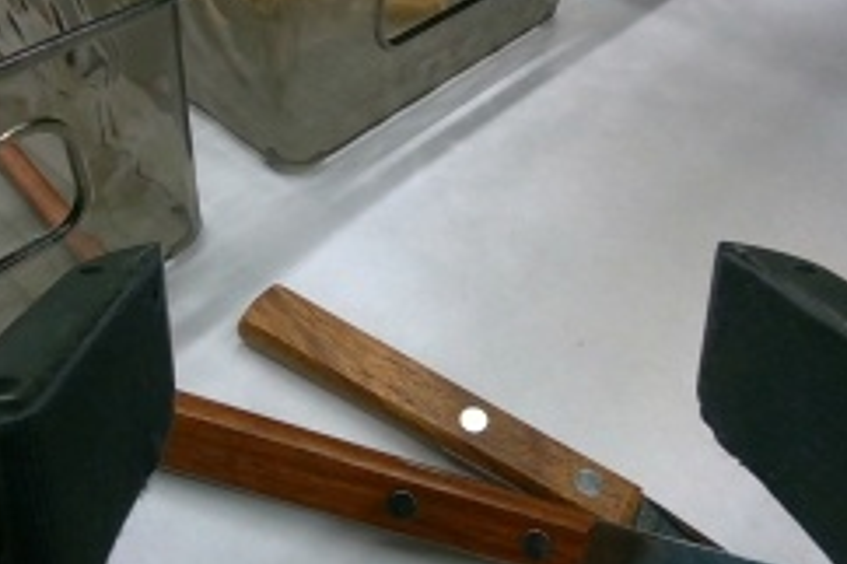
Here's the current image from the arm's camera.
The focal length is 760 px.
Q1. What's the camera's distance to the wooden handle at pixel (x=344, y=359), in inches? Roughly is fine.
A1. 7 in

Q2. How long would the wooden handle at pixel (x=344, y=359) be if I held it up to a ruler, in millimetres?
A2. 98 mm

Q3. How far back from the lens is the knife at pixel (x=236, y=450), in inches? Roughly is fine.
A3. 6 in

